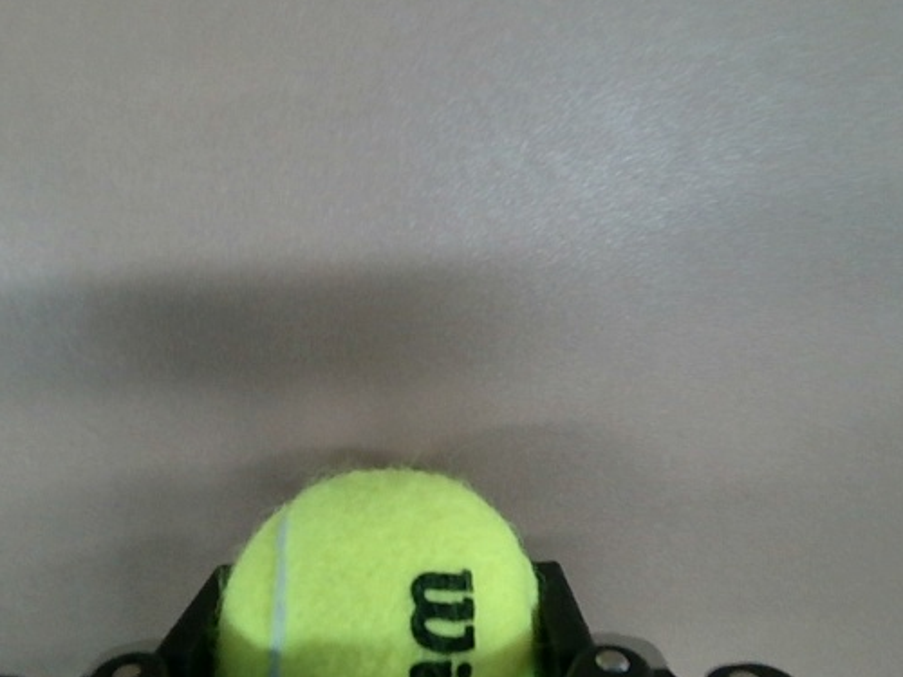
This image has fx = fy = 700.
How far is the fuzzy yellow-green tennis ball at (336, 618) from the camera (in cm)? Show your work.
Real size ~ 5.6 cm
Edges: (221, 618), (533, 618)
Apparent size = 533 - 221 = 312 px
Depth = focal length * real size / apparent size = 700 * 5.6 / 312 = 12.6 cm
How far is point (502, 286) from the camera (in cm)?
17.1
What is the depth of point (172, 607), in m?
0.181
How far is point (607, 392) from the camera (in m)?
0.174
